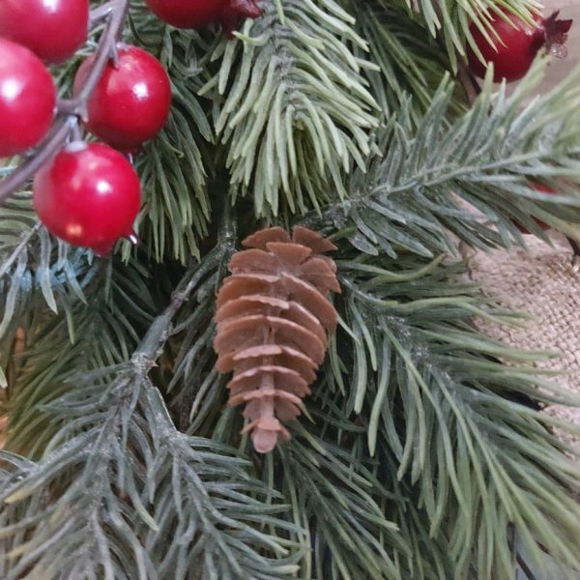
<question>Determine whether the pine cone near (275, 326) is located at a distance greater than 0.4 m from the camera.</question>
<answer>no</answer>
<question>Compute the depth of the red berry near (88, 195) in camera coordinates. Answer in meters. No need to be exact.</question>
<answer>0.15 m</answer>
<question>Point (119, 285) closer than point (451, 424)?</question>
<answer>no</answer>
